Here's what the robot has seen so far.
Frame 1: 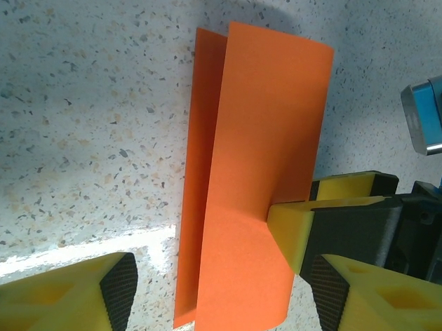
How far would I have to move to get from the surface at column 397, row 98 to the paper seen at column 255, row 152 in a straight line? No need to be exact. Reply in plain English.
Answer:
roughly 259 mm
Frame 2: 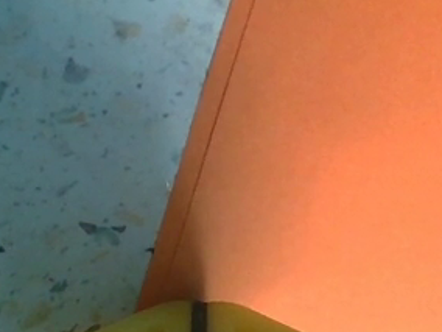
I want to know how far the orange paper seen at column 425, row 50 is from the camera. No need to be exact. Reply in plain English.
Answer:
Roughly 97 mm from the viewpoint.
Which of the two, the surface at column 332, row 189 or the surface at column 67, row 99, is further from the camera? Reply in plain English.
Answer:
The surface at column 332, row 189, it's more distant.
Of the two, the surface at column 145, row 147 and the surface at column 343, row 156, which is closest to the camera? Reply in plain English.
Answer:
the surface at column 145, row 147
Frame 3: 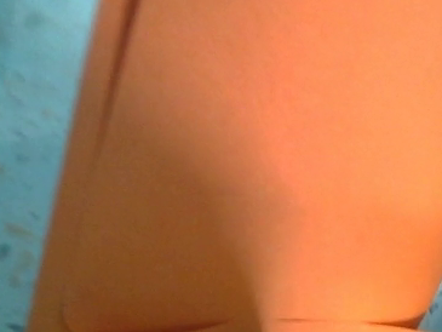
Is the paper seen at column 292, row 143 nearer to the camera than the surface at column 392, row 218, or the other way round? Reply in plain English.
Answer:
Closer: the paper seen at column 292, row 143
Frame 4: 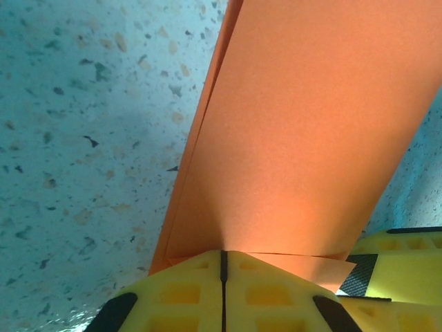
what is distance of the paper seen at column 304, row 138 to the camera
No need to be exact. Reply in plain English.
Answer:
Looks like 92 mm.
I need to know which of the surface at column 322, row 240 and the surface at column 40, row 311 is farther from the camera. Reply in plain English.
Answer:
Probably the surface at column 322, row 240.
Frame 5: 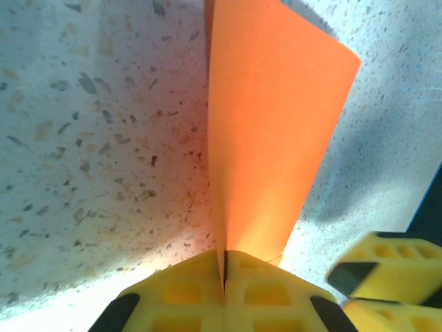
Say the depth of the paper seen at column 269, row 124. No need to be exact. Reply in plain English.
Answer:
Maybe 115 mm.
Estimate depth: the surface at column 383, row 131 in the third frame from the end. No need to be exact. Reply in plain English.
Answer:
Looks like 89 mm.
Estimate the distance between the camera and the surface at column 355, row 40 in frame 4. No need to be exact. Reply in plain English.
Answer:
The surface at column 355, row 40 in frame 4 sits about 89 mm away.
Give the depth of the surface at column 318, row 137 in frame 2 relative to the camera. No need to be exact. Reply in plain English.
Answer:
93 mm, roughly.
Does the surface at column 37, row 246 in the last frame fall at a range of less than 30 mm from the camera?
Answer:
No.
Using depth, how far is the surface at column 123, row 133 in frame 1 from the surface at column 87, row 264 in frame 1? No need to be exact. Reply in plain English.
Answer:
It's about 75 mm.
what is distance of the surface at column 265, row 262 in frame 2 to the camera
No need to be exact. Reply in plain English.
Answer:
100 mm from the camera.
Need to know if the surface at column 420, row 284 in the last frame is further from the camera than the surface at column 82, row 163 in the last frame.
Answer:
Yes.
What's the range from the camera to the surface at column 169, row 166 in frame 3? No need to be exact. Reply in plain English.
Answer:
It's roughly 67 mm from the lens.
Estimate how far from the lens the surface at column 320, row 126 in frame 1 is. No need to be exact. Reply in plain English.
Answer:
177 mm.
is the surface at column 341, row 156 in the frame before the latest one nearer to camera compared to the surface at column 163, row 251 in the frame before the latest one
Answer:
No.
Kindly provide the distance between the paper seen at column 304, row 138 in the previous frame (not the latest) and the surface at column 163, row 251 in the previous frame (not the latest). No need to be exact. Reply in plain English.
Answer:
Roughly 59 mm in a straight line.
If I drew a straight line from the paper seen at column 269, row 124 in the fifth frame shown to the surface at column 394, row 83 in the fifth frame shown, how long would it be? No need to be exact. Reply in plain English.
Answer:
135 mm
